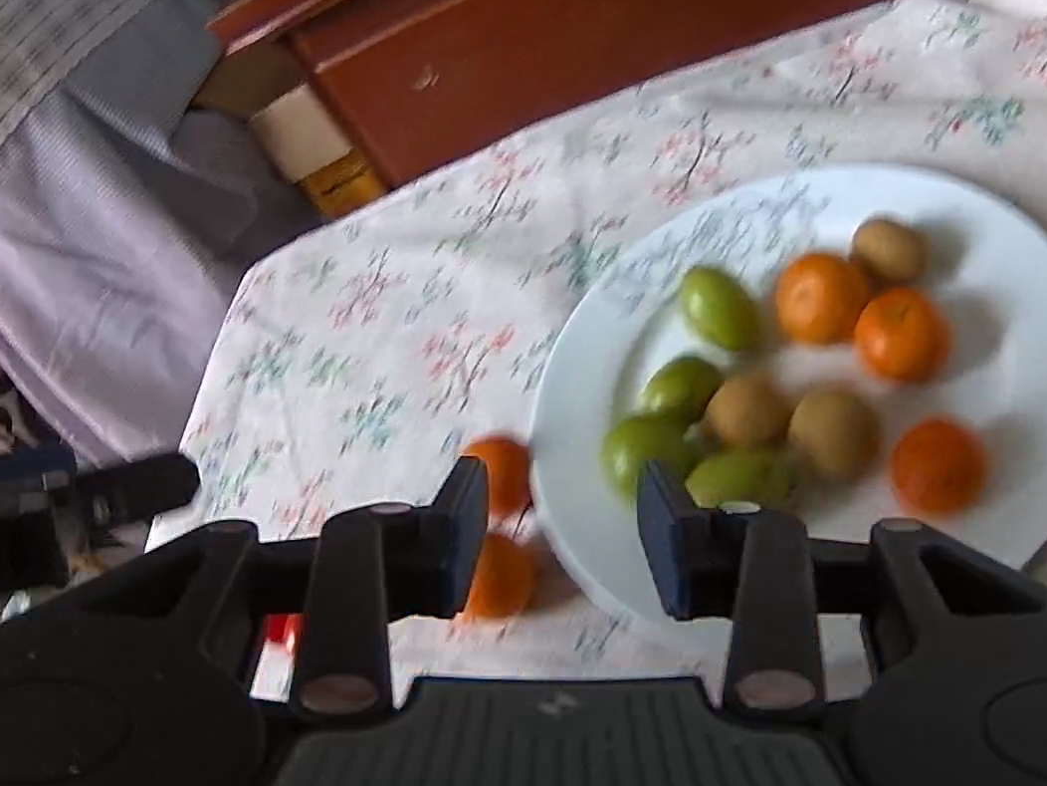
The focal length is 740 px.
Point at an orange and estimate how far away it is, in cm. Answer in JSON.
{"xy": [822, 294], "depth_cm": 23.8}
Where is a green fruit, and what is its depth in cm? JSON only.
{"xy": [717, 308], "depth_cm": 26.5}
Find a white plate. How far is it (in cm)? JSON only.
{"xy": [1021, 380], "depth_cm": 20.4}
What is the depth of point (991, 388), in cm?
21.0
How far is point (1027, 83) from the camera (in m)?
0.292
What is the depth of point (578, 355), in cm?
29.3
